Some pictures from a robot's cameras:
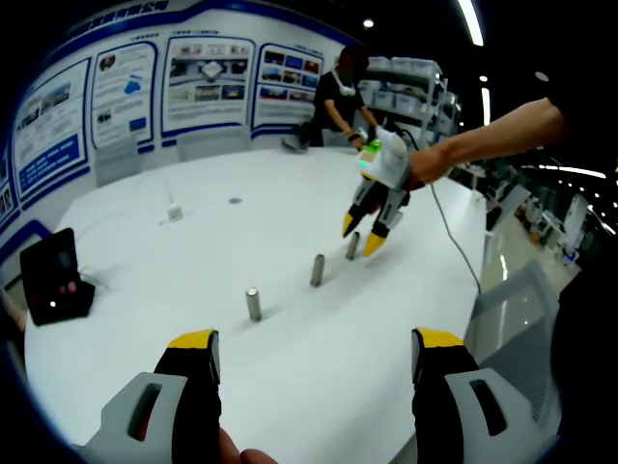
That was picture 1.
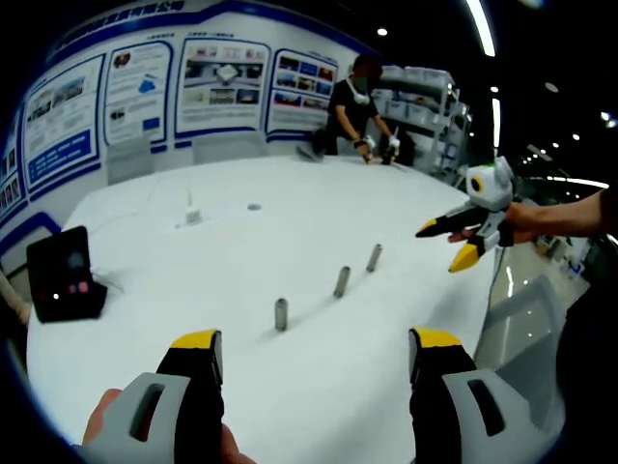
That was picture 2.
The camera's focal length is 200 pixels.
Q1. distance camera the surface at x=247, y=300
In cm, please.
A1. 28.5 cm

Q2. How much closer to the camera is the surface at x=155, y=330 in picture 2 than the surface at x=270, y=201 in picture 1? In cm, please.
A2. 34.0 cm

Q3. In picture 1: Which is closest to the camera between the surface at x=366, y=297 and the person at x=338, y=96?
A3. The surface at x=366, y=297

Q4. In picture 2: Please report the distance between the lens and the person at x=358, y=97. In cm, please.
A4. 121.8 cm

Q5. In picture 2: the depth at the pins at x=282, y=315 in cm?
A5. 23.1 cm

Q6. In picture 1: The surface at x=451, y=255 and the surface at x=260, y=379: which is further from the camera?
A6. The surface at x=451, y=255

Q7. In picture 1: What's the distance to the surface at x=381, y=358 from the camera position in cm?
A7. 22.0 cm

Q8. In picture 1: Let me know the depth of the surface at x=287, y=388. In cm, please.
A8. 18.1 cm

